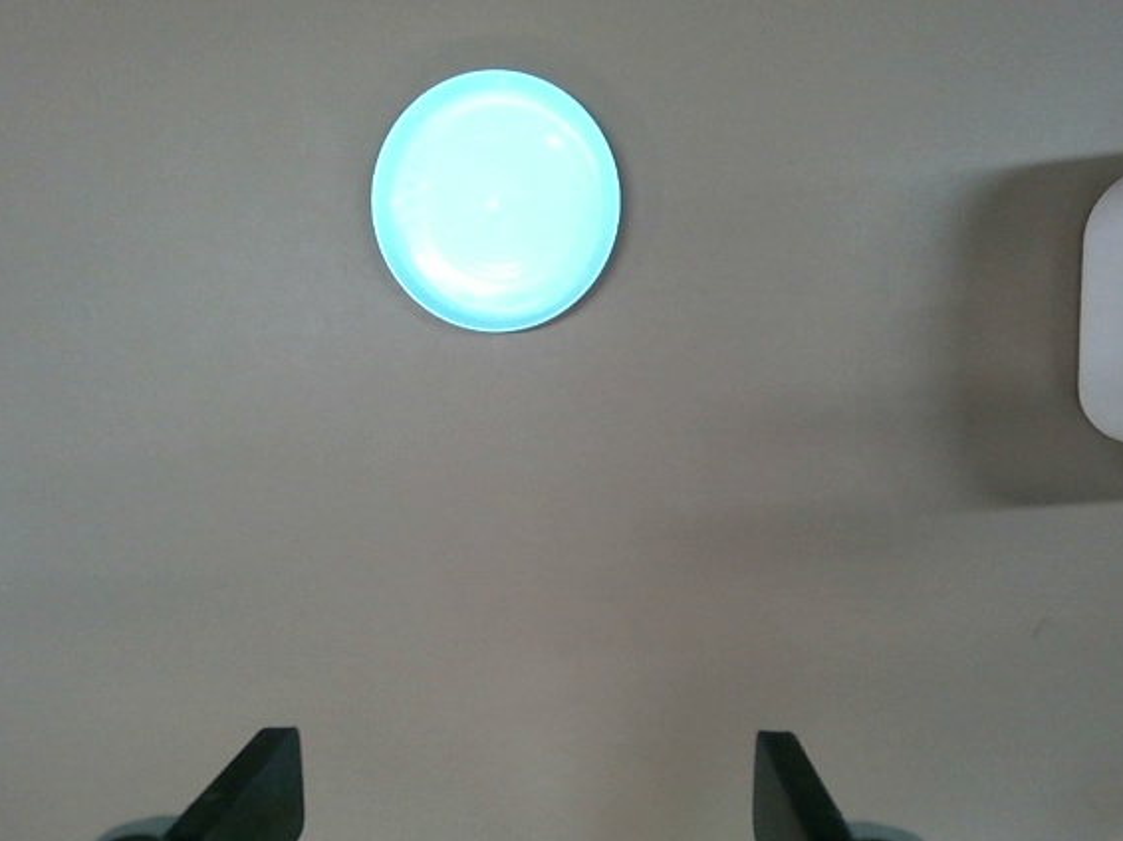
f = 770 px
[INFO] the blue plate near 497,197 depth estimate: 58.0 centimeters
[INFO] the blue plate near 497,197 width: 18.7 centimeters
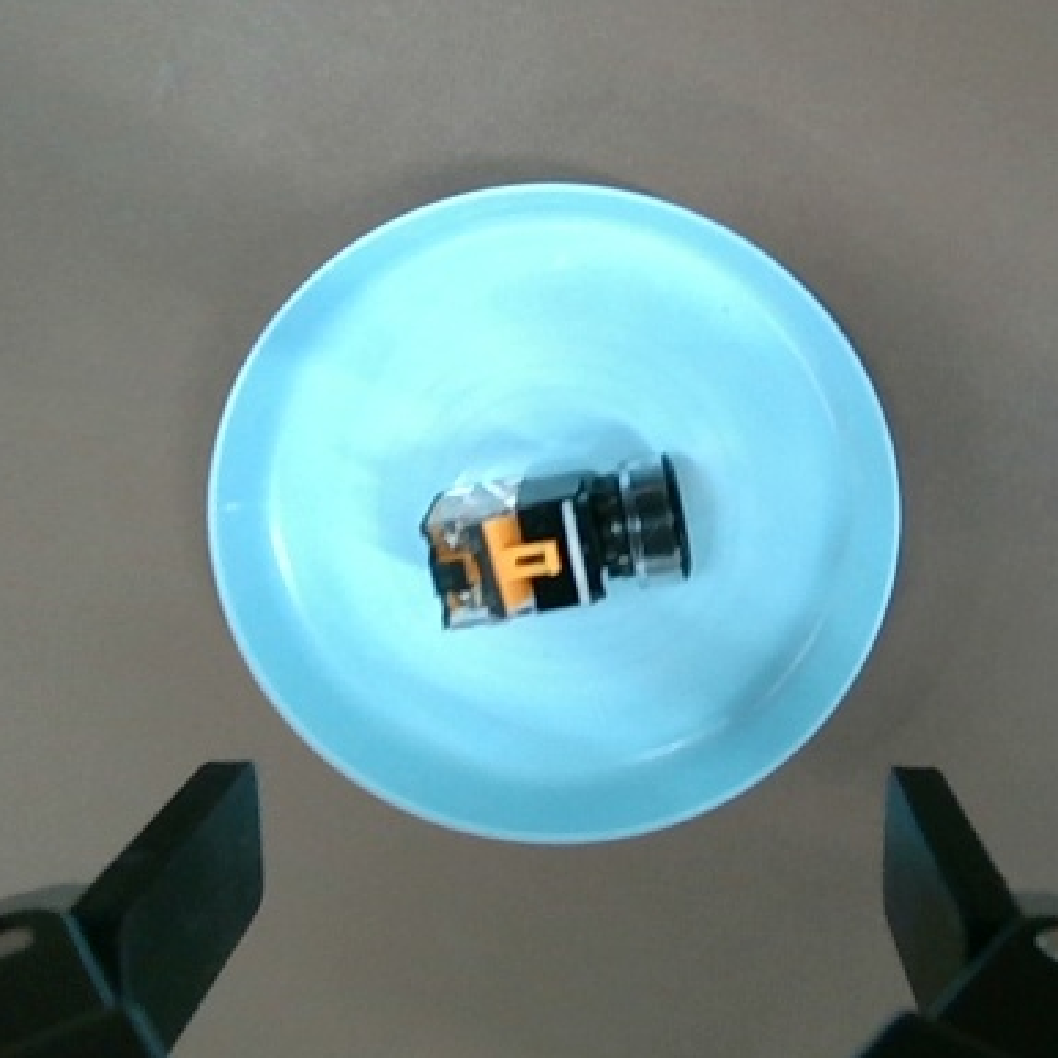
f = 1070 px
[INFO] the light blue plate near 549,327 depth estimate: 29.0 centimeters
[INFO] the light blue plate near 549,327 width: 18.5 centimeters
